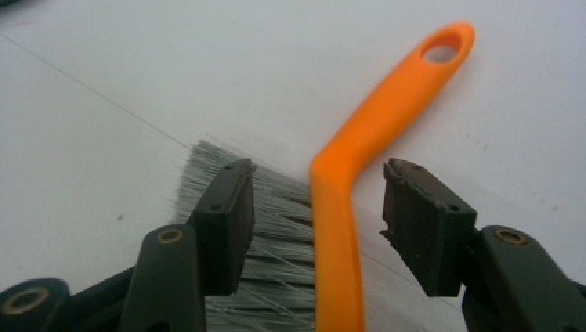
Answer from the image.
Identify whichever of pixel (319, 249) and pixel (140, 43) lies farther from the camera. Pixel (140, 43).
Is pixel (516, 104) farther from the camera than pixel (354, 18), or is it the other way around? Pixel (354, 18).
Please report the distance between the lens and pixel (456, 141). Approximately 14.2 cm.
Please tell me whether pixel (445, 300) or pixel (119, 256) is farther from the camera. Pixel (119, 256).
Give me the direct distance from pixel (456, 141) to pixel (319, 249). Approximately 8.4 cm.
